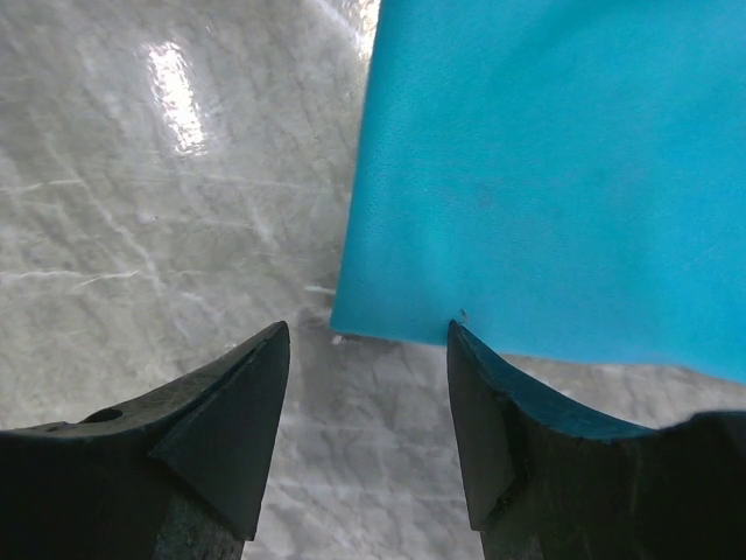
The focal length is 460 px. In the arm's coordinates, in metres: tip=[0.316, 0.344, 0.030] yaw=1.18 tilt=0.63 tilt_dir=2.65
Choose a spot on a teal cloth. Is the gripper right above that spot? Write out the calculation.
Teal cloth: at (550, 193)
Spot straight below the gripper: (364, 320)
Error right in the image ≈ 0.063 m
Error up in the image ≈ 0.044 m
Image right, in the arm's axes = (cos(yaw), sin(yaw)) = (cos(1.18), sin(1.18)) = (0.381, 0.925)
Image up, in the arm's axes = (-sin(yaw), cos(yaw)) = (-0.925, 0.381)
Move = error right × image right + error up × image up = 0.063 × (0.381, 0.925) + 0.044 × (-0.925, 0.381) = (-0.017, 0.075) m
Target = tip + move = (0.316, 0.344) + (-0.017, 0.075) = (0.299, 0.419) m
Distance to move = √((-0.017)² + 0.075²) = 0.077 m
Lined up (within 0.02 m)? 0.077 ≥ 0.02, so no
